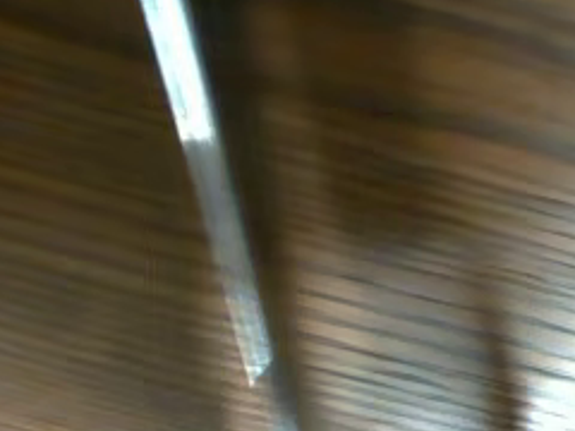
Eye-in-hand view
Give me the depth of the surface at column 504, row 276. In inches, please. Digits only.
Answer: 3.6
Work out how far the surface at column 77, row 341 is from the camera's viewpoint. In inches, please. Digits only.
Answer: 4.0
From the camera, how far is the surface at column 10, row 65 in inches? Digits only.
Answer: 3.5
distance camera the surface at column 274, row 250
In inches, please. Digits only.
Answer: 3.7
